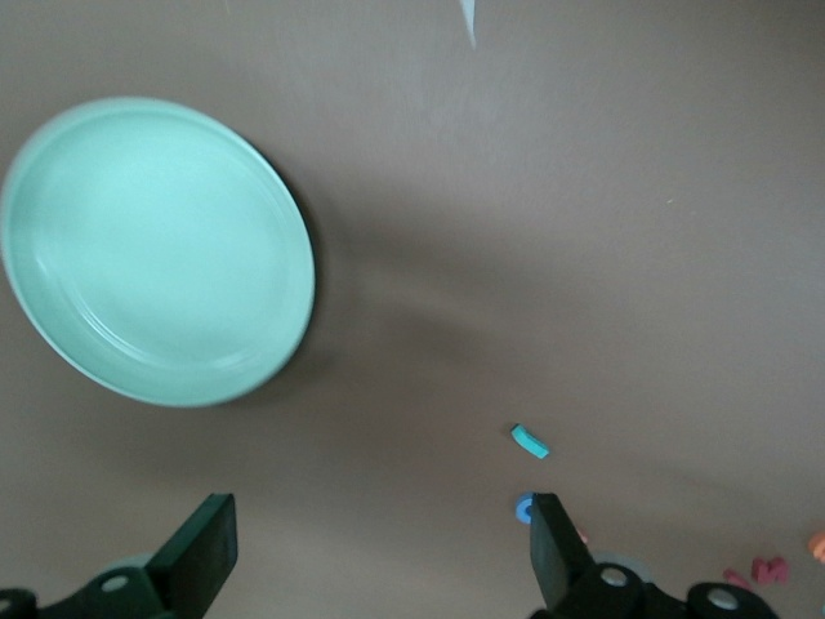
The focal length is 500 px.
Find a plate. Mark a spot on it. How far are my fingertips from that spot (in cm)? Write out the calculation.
Where the fingertips would meet: at (385, 504), depth ≈ 16.4 cm
Plate: at (159, 263), depth ≈ 34.2 cm
Ahead = object depth − fingertip depth = 34.2 − 16.4 = 17.8 cm
Right of the fingertips ≈ -16.7 cm
Down from the fingertips ≈ -9.8 cm
Distance = √(ahead² + right² + down²) = √(17.8² + (-16.7)² + (-9.8)²) = 26.3 cm
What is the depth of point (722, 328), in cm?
35.7
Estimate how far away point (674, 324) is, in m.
0.357
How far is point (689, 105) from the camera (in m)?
0.312
